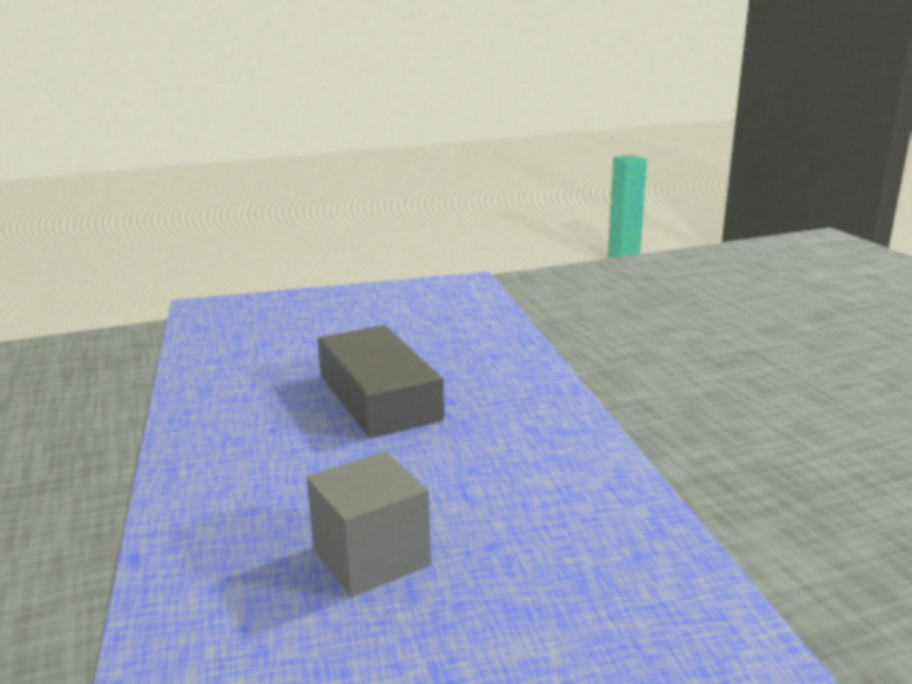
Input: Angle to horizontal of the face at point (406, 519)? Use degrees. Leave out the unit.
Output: 90
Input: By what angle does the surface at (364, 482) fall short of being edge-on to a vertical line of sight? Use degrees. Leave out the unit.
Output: 90
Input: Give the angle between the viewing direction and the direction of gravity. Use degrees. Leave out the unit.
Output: 67
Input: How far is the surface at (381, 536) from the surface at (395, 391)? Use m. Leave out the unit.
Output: 0.11
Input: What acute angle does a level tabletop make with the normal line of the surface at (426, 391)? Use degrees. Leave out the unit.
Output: 0
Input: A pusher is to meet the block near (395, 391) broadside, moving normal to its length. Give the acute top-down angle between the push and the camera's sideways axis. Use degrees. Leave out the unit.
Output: 25
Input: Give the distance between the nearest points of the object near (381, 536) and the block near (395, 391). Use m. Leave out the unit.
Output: 0.07
